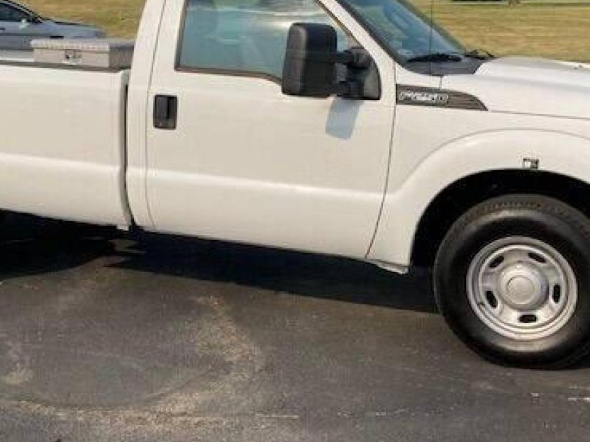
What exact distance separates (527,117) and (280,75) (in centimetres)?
120

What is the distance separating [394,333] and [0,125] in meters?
2.47

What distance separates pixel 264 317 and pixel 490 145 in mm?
1606

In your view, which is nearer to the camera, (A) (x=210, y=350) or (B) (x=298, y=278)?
(A) (x=210, y=350)

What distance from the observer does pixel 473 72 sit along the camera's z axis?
4226 mm

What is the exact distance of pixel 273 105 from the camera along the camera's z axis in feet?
14.0

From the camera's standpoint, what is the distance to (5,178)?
195 inches

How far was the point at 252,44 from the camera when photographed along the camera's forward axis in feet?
14.4

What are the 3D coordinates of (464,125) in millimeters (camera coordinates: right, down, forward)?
(787, -443, 4054)

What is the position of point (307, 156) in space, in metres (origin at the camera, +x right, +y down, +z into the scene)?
(0.06, -0.32, 4.29)

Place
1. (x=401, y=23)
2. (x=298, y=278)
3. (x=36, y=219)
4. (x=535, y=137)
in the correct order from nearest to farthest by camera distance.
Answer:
(x=535, y=137) < (x=401, y=23) < (x=298, y=278) < (x=36, y=219)

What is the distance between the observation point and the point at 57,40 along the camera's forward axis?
197 inches

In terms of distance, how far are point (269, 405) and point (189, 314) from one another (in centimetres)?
115

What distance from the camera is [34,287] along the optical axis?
17.2 feet

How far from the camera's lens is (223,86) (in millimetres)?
4371

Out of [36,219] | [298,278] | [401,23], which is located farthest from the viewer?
[36,219]

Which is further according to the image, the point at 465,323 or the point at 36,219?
the point at 36,219

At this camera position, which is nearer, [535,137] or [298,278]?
[535,137]

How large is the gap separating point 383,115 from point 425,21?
1068mm

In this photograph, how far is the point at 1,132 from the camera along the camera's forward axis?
491cm

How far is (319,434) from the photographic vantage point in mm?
3597

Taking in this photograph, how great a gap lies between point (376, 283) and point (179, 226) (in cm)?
138

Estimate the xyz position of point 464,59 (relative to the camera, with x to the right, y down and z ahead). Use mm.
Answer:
(919, -877, 4710)
